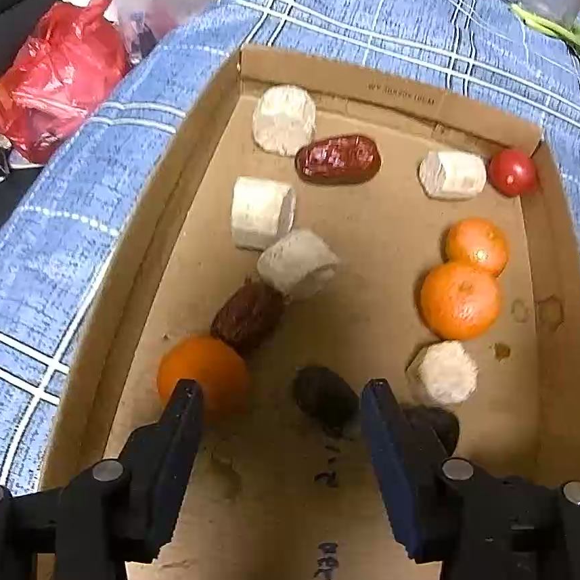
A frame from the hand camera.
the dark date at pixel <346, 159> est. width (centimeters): 2.5
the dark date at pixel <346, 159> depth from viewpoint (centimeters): 20.1
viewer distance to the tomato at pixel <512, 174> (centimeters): 21.8
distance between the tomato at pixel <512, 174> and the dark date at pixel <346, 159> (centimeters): 10.8
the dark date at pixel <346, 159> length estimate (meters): 0.044
